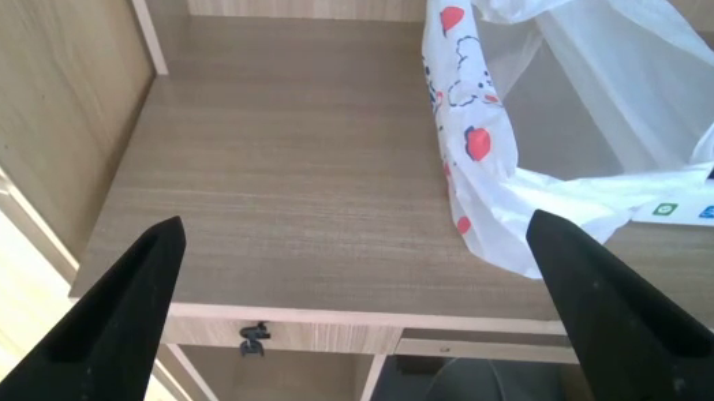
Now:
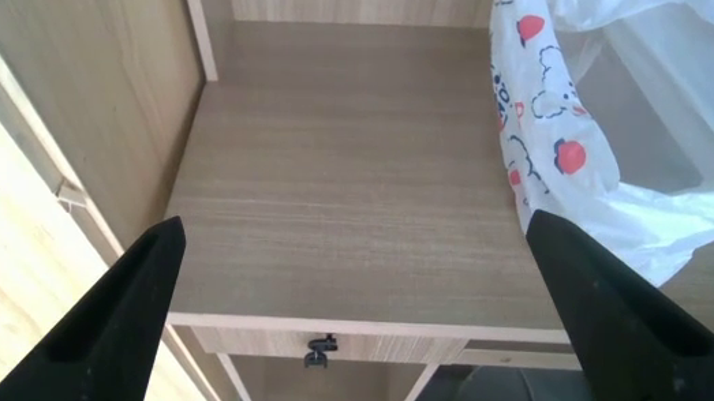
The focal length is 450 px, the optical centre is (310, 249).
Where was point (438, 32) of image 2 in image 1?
[391, 26]
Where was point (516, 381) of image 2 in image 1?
[486, 376]
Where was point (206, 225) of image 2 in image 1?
[143, 215]
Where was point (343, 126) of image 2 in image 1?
[287, 118]
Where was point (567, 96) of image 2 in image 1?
[482, 85]
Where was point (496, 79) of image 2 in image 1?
[427, 70]
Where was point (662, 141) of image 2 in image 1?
[587, 131]
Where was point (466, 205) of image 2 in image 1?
[401, 195]
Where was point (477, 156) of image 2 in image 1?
[417, 147]
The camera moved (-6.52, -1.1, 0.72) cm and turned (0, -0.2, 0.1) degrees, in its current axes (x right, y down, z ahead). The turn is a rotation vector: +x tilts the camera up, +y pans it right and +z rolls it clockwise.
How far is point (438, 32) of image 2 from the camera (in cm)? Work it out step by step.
In image 1: (391, 26)
Lens distortion: small
Corrected for the turn = (391, 26) rotated by (0, 0.2, -0.1) degrees = (392, 26)
Shift in x = 392 - 438 = -46 px
Pixels from centre = 392 - 310 = 82 px
Depth = (focal length * move right - pixels from centre * move ahead) / shift = (450 * (-6.52) - 82 * 0.72) / (-46) = (-2934 - 59.04) / (-46) = -2993.04 / (-46) = 65.1 cm
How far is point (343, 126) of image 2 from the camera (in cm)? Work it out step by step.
In image 1: (287, 118)
Lens distortion: small
Corrected for the turn = (287, 118) rotated by (0, 0.2, -0.1) degrees = (288, 118)
Shift in x = 288 - 343 = -55 px
Pixels from centre = 288 - 310 = -22 px
Depth = (focal length * move right - pixels from centre * move ahead) / shift = (450 * (-6.52) - (-22) * 0.72) / (-55) = (-2934 - (-15.84)) / (-55) = -2918.16 / (-55) = 53.1 cm
